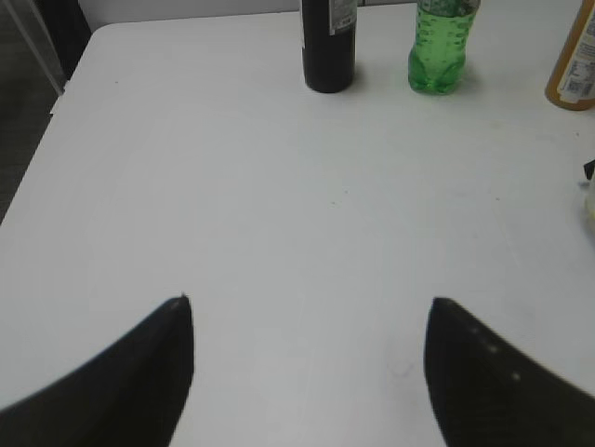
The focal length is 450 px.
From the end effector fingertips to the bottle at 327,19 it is 41.4 cm.
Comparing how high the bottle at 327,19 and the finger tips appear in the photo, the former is higher.
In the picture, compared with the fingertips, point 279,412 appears lower.
